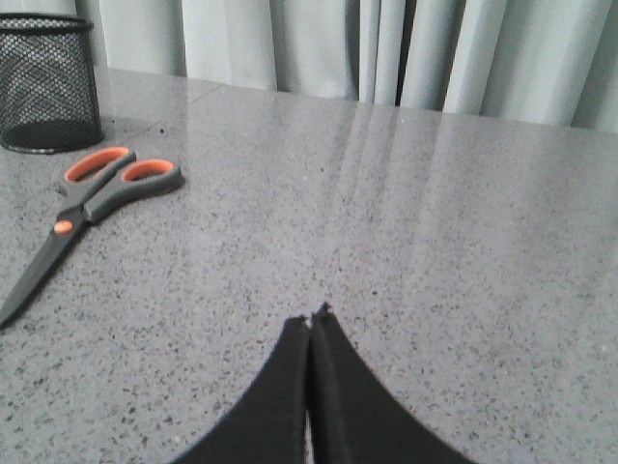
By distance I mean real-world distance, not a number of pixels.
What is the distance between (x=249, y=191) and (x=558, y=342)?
22.8 centimetres

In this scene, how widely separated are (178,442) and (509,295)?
190 mm

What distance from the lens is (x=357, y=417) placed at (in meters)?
0.071

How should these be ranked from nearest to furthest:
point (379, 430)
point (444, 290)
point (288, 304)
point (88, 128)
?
point (379, 430) → point (288, 304) → point (444, 290) → point (88, 128)

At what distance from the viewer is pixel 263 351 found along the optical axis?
21.5cm

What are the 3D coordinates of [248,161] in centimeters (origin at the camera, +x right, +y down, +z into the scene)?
(-5.7, -5.3, 41.8)

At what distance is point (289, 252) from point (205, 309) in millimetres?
71

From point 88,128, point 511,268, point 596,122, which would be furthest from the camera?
point 596,122

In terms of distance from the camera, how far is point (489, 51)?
59.6 cm

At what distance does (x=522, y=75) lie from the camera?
60.1 cm

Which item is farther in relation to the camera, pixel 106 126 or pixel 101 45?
pixel 101 45

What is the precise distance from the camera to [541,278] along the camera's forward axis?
0.939ft

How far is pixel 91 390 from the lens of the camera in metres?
0.189

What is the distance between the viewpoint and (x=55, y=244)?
0.884 ft

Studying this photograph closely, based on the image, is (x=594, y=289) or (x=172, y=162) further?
(x=172, y=162)

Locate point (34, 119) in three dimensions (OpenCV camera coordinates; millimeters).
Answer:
(-225, -83, 386)

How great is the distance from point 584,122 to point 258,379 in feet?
2.187

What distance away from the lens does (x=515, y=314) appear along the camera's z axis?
0.253 meters

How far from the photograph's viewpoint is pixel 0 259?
0.854 feet

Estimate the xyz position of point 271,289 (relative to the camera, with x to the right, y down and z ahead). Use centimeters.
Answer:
(-2.2, 3.6, 25.6)

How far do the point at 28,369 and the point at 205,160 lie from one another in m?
0.245

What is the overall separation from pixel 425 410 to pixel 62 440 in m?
0.137

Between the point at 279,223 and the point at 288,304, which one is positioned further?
the point at 279,223
